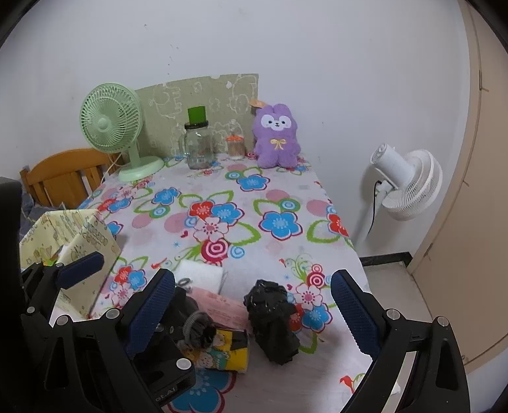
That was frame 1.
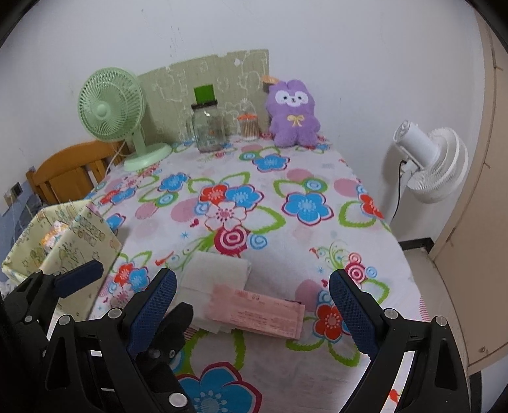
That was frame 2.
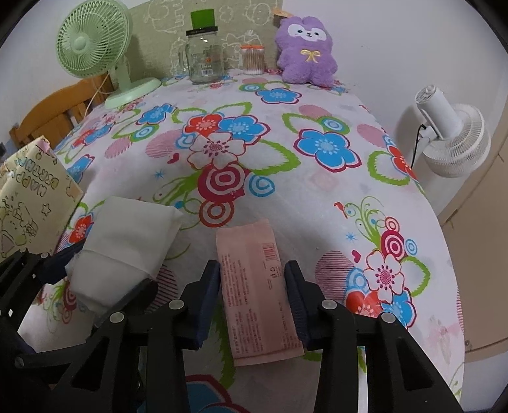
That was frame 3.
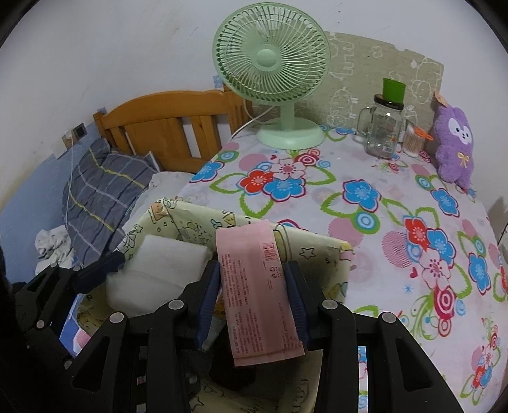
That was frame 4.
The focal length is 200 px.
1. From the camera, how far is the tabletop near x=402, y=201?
29.5 centimetres
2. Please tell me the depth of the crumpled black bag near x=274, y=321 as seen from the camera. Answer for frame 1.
18.5 centimetres
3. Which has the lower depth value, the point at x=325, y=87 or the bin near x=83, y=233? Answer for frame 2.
The bin near x=83, y=233
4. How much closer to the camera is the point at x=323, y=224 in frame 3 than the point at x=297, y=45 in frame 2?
29.8 centimetres
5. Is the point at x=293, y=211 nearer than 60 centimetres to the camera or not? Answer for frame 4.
Yes
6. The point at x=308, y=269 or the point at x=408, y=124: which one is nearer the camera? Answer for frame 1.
The point at x=308, y=269
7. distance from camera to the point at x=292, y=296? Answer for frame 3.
9.4 centimetres
